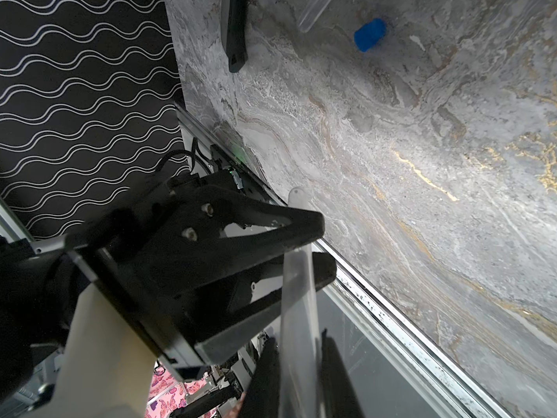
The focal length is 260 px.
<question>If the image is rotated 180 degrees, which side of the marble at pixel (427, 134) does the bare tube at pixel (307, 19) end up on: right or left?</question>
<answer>Right.</answer>
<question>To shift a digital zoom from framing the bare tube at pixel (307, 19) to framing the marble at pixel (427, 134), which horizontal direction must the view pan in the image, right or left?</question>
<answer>Right.</answer>
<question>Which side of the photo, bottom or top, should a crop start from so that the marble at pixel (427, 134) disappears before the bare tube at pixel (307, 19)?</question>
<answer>Bottom.</answer>
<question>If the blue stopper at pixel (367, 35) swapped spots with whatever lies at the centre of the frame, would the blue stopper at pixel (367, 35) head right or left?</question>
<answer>Left.</answer>
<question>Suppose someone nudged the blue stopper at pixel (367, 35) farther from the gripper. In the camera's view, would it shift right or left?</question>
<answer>Right.</answer>
